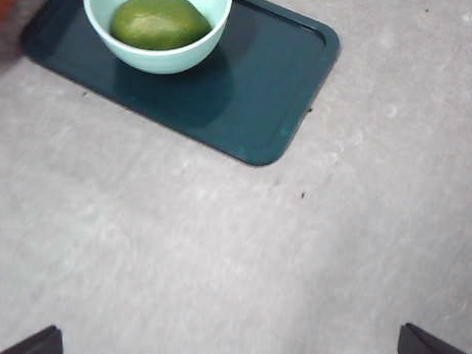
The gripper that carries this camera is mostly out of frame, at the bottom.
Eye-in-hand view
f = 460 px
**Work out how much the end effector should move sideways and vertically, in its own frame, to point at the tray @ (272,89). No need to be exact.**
Move 0.04 metres to the right and 0.04 metres up.

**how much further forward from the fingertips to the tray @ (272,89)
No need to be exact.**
About 0.34 metres along the axis.

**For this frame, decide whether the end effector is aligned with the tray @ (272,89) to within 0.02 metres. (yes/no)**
no

